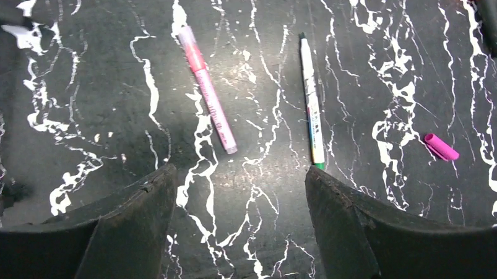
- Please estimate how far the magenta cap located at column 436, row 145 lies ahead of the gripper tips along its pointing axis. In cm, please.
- 9.9 centimeters
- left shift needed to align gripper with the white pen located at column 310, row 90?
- no
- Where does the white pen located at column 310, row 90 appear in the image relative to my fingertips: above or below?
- above
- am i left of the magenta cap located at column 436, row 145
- yes
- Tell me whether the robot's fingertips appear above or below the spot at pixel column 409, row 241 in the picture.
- above
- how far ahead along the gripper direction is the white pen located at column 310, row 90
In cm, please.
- 11.9 centimeters
